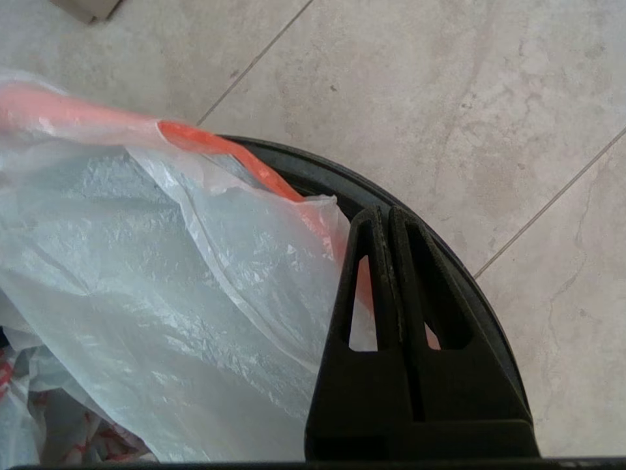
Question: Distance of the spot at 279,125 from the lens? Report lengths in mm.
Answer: 425 mm

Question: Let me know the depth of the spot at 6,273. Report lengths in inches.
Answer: 5.6 in

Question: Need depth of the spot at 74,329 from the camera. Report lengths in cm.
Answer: 14.2 cm

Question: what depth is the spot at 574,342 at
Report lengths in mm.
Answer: 375 mm

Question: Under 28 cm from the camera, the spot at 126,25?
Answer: no

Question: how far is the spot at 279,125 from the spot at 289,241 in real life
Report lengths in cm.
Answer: 32.2 cm

